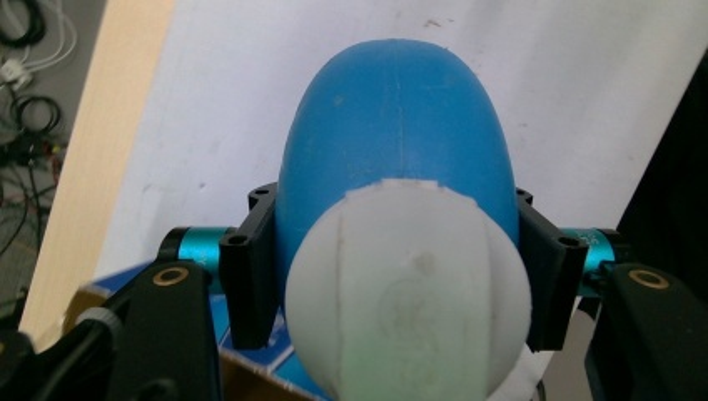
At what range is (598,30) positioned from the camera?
1.103ft

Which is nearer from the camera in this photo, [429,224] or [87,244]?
[429,224]

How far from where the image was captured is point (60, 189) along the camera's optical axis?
43.9 cm

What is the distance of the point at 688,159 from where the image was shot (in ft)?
1.422

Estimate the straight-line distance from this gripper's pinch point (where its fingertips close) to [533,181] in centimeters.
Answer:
29.6

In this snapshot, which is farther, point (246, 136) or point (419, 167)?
point (246, 136)

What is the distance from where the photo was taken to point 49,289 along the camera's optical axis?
450 mm

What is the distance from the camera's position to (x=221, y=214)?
39.6 cm

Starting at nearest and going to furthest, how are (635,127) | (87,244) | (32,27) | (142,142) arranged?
1. (635,127)
2. (142,142)
3. (87,244)
4. (32,27)

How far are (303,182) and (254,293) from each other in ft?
0.087

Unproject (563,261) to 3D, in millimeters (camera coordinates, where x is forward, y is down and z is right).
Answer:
(76, 13, 44)

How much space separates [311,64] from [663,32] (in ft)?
1.083

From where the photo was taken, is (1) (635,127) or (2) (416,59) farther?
(1) (635,127)

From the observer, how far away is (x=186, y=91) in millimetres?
387

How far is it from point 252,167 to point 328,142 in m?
0.323

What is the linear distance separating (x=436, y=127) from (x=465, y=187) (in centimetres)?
1.4

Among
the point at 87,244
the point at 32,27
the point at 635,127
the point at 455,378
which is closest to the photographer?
the point at 455,378

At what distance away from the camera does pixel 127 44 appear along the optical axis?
41.0 cm

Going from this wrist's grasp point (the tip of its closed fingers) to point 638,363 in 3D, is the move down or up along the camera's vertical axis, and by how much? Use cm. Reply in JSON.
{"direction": "down", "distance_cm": 1.8}

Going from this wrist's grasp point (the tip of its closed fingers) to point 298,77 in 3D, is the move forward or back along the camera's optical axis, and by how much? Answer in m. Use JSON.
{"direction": "forward", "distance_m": 0.259}

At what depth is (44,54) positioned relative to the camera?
44.10 inches

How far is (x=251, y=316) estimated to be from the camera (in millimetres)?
81

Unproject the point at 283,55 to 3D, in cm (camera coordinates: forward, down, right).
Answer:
(37.2, -14.9, -7.3)

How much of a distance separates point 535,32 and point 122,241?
49.0 cm

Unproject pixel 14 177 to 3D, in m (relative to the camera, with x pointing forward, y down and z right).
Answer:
(1.181, -0.074, -1.116)

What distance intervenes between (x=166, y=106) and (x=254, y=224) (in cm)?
37.1

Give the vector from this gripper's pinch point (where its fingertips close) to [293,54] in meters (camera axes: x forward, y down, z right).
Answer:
(0.258, -0.158, -0.072)
